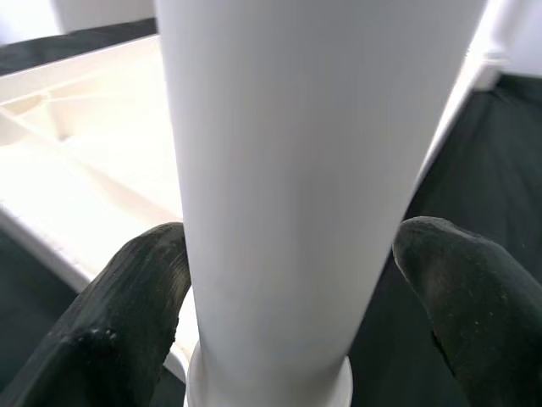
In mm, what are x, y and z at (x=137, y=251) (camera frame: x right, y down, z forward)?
(-28, 11, 72)

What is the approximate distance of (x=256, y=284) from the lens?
5.7 cm

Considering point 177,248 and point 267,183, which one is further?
point 177,248

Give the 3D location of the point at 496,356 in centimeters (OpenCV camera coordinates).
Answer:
(4.0, 2.8, 6.0)

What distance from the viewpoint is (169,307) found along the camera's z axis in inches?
2.77

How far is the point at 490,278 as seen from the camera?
0.211 ft

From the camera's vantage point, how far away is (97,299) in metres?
0.061

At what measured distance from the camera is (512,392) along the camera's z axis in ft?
0.189

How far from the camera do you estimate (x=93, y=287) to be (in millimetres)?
65

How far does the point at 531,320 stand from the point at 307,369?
42 mm

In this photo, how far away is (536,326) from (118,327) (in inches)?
2.70

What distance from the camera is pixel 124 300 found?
6.2 centimetres

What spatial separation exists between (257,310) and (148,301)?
0.071 ft

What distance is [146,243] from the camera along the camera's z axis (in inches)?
2.92

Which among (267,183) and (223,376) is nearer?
(267,183)

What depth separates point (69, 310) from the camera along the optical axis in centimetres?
6.2

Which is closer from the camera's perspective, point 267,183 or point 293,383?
point 267,183

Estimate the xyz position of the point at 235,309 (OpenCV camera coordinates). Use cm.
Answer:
(-0.6, 2.0, 6.3)
